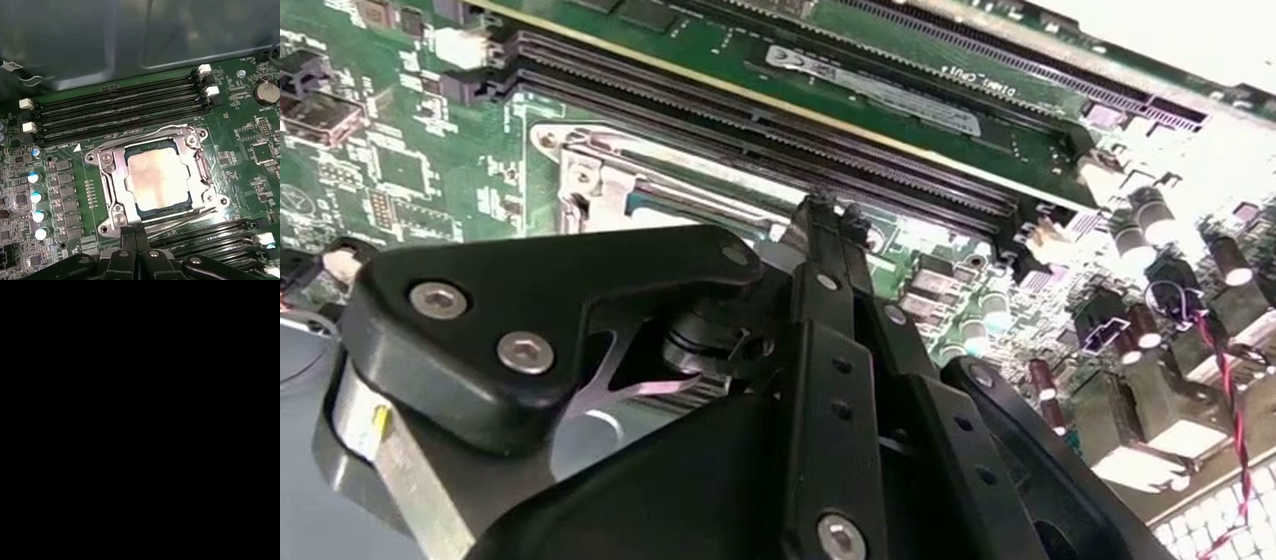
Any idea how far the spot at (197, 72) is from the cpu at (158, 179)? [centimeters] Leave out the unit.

9.4

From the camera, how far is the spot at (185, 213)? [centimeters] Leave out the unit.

18.3

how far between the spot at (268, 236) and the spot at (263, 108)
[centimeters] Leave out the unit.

10.6

